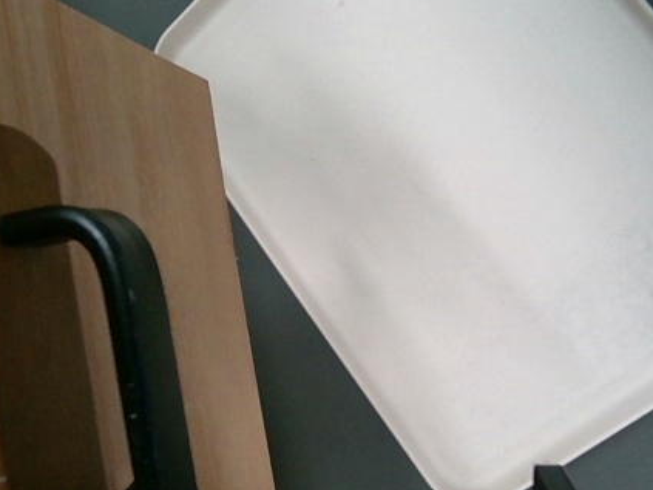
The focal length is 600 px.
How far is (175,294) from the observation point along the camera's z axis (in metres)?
0.204

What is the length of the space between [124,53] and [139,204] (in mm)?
54

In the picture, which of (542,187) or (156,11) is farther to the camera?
(156,11)

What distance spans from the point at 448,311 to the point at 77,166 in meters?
0.250

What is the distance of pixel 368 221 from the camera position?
0.389 m

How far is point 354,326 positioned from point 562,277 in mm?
137

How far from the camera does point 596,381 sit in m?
0.336

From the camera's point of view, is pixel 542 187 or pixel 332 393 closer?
pixel 542 187

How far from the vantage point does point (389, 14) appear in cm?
38.3

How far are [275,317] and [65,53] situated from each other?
0.257m

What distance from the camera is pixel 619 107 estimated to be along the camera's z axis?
0.331 m

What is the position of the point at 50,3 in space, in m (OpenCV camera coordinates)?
(-0.080, -0.070, 0.184)

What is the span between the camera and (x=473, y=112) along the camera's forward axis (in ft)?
1.192

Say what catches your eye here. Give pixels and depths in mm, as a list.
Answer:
- handle bar (142,351): 124 mm

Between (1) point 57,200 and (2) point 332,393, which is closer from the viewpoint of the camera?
(1) point 57,200

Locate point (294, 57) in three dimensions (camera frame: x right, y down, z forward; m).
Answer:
(-0.021, -0.125, 0.408)

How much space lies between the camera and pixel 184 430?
0.128m

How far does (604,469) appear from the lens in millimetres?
334
